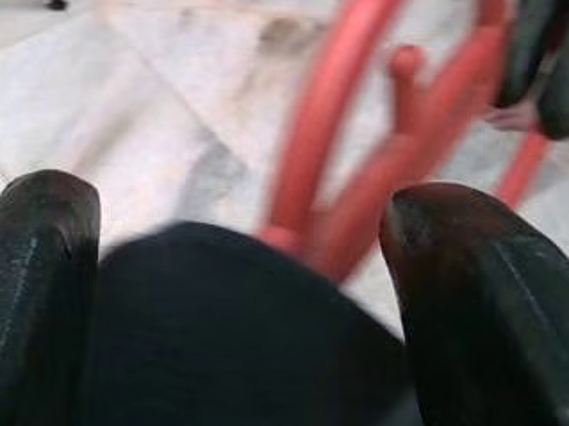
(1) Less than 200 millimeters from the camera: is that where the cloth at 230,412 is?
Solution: Yes
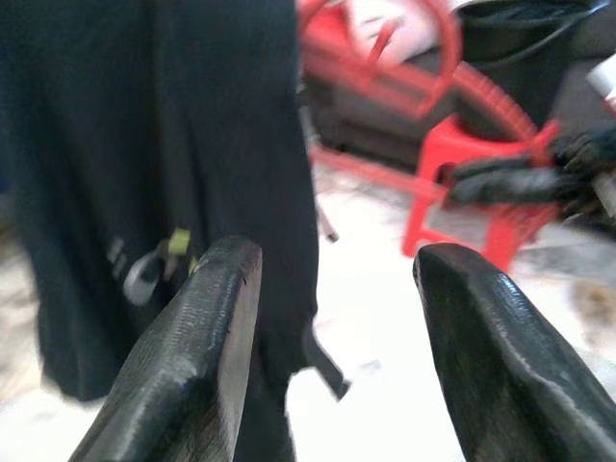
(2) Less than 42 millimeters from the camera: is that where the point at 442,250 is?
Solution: No
